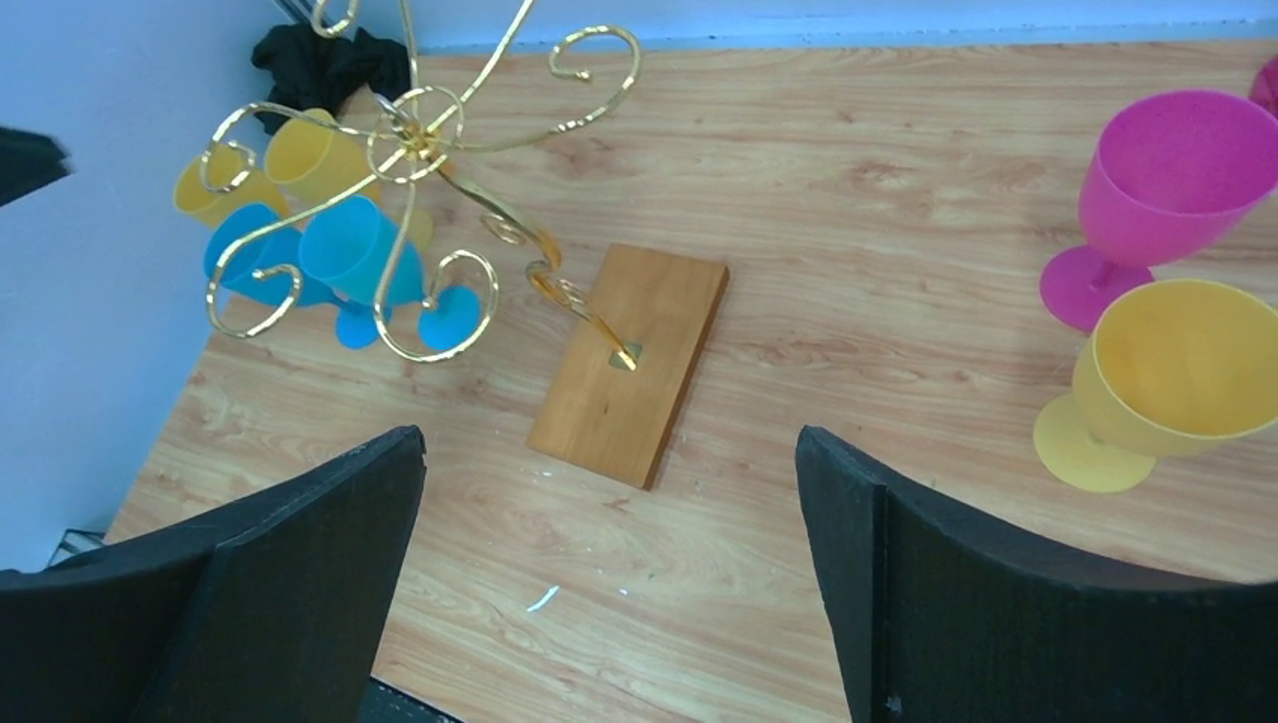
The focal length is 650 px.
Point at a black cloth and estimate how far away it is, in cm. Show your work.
Location: (321, 68)
Edges: (254, 64), (409, 77)
Apparent span = √((409 - 254)² + (77 - 64)²) = 156 px
True span ≈ 19.2 cm
Distance from the camera = focal length · true span / apparent span = 650 · 19.2 / 156 = 80.0 cm
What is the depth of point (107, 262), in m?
0.738
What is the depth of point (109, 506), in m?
0.783
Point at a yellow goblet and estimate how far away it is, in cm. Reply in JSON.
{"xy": [1173, 390], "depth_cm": 37.3}
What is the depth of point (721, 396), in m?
0.557
